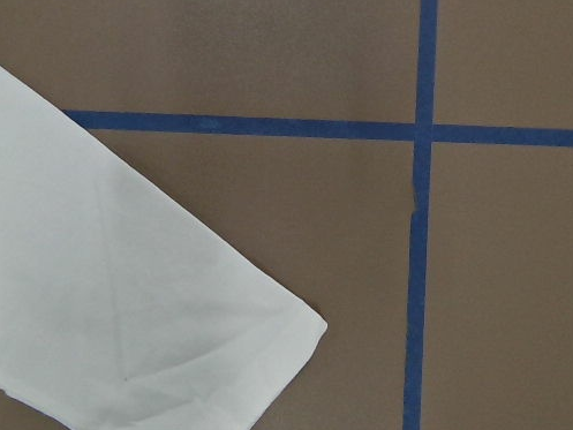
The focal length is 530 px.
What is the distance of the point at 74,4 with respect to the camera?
297 mm

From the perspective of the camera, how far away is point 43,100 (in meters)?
0.294

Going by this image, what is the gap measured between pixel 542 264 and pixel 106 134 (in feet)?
0.851

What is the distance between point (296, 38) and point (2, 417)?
10.71 inches

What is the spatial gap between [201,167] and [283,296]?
0.284ft

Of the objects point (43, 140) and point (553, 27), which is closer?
point (43, 140)

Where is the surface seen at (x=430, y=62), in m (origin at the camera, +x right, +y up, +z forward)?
(0.081, 0.086, 0.309)

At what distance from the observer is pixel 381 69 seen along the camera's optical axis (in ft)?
1.009

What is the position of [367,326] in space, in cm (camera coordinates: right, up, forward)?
(4.6, -6.4, 30.6)

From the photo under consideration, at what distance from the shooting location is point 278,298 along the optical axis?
0.299 metres

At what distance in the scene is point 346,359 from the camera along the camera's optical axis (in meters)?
0.306

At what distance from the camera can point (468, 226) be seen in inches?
12.22

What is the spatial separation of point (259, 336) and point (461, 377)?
11.8cm

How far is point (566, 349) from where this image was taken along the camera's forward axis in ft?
1.029

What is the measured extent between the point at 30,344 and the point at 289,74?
0.695 ft

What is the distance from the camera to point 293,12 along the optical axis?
305 millimetres

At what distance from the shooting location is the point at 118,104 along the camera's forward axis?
298mm

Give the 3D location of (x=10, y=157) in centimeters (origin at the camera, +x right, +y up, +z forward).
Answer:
(-15.5, 3.3, 29.3)

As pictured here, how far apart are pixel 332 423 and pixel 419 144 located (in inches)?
6.57
